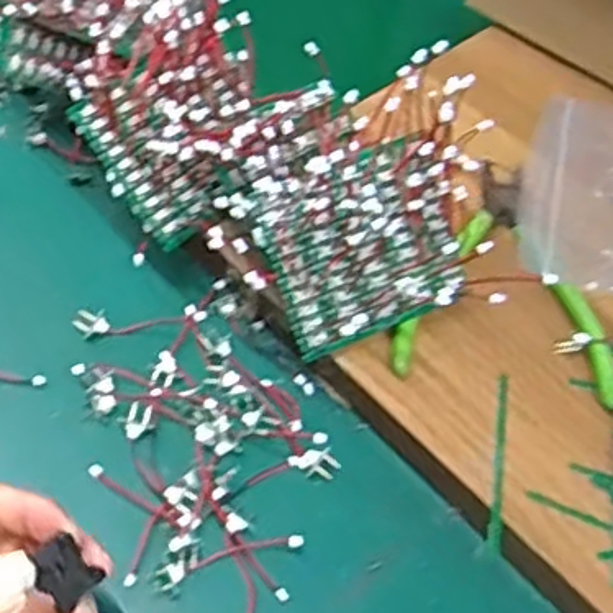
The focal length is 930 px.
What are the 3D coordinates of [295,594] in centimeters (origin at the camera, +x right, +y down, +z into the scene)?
(-0.5, 12.0, 39.7)

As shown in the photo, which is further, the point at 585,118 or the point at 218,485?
the point at 585,118

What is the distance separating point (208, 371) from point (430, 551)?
13.2cm

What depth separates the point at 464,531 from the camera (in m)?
0.42

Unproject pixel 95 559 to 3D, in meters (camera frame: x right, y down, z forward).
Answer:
(-0.075, 0.090, 0.337)

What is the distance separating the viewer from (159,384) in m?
0.45

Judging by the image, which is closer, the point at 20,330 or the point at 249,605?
the point at 249,605

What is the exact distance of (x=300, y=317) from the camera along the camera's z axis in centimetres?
42.5

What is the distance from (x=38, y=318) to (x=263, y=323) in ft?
0.36

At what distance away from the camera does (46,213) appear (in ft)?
1.64

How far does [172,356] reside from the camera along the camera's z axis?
45.3 centimetres

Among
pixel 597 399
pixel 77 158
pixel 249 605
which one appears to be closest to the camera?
pixel 249 605

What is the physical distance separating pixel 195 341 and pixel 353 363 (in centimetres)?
8.0

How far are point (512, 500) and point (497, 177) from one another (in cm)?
18.2

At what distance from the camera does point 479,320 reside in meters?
0.46

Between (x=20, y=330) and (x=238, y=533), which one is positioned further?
(x=20, y=330)

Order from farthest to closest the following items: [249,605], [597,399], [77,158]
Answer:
[77,158] > [597,399] > [249,605]

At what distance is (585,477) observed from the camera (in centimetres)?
41.3

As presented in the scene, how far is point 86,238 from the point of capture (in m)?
0.49

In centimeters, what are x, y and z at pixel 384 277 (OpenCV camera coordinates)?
(3.6, -1.3, 42.7)

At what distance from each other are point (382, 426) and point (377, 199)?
108 mm

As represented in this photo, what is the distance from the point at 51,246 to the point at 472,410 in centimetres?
23.0

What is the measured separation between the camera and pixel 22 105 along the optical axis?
1.785 feet
